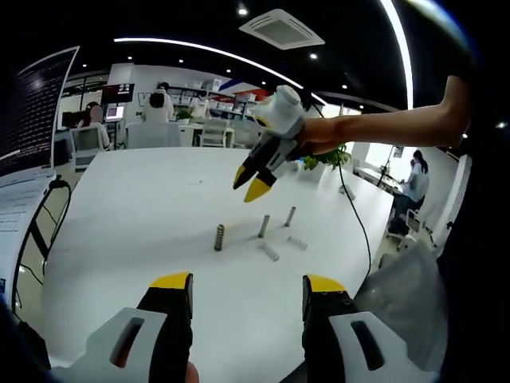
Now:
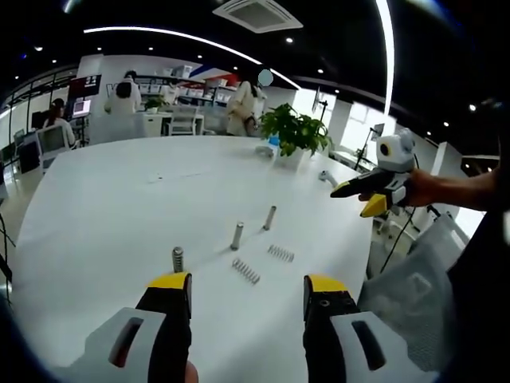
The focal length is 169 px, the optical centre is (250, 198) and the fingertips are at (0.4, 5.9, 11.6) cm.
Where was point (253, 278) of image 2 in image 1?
[273, 256]
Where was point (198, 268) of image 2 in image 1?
[231, 247]
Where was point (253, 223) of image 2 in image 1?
[276, 220]
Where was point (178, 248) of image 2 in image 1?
[221, 225]
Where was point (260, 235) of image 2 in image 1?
[282, 229]
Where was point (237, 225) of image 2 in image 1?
[265, 215]
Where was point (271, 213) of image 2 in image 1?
[291, 212]
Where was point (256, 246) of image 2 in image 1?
[278, 237]
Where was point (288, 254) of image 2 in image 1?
[303, 244]
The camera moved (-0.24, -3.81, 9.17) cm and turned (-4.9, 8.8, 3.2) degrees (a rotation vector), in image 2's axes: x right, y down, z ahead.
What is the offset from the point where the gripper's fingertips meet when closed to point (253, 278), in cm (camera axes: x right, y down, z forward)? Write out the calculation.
In image 1: (273, 256)
Lens distortion: small
Without the rotation = (273, 256) rotated by (4.9, -8.8, -3.2) degrees = (249, 239)
Disparity in y = 239 - 278 = -39 px
Pixels from centre = 239 - 198 = 41 px
Depth = (focal length * move down - pixels from centre * move ahead) / disparity = (169 * (-3.81) - 41 * 9.17) / (-39) = (-643.89 - 375.97) / (-39) = -1019.86 / (-39) = 26.2 cm
Right of the camera ≈ 0.5 cm
Down from the camera ≈ 13.3 cm
Offset = (right, down, depth) - fingertips = (0.5, 13.3, 26.2) - (0.4, 5.9, 11.6) = (0.1, 7.4, 14.6) cm
Would closing now pinch that exact spot? no
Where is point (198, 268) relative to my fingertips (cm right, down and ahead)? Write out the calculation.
In image 1: (231, 247)
Lens distortion: too large to triangulate
Depth ≈ 24.3 cm
Right of the camera ≈ -8.3 cm
Down from the camera ≈ 11.0 cm
Offset = (right, down, depth) - fingertips = (-8.3, 11.0, 24.3) - (0.4, 5.9, 11.6) = (-8.7, 5.1, 12.7) cm
Would closing now pinch that exact spot? no
